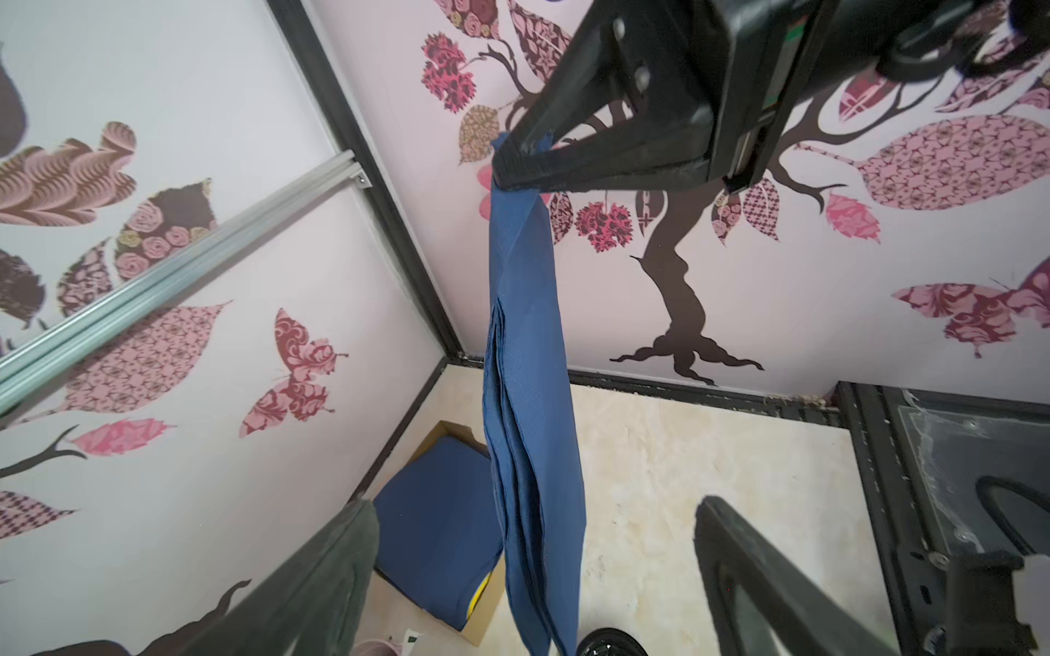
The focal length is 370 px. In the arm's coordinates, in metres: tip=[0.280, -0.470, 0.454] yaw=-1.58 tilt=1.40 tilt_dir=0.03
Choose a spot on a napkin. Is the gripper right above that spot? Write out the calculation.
Napkin: pixel (534, 455)
Going straight down, the gripper lands: below the picture
Error right in the picture ≈ -0.006 m
Error up in the picture ≈ 0.041 m
Picture right, in the arm's axes = (cos(yaw), sin(yaw)) = (cos(-1.58), sin(-1.58)) = (-0.009, -1.000)
Picture up, in the arm's axes = (-sin(yaw), cos(yaw)) = (1.000, -0.009)
Move = error right × picture right + error up × picture up = -0.006 × (-0.009, -1.000) + 0.041 × (1.000, -0.009) = (0.041, 0.006) m
New position = tip + move = (0.280, -0.470) + (0.041, 0.006) = (0.321, -0.464) m
Distance to move = √(0.041² + 0.006²) = 0.041 m
Lined up (within 0.02 m)? 0.041 ≥ 0.02, so no
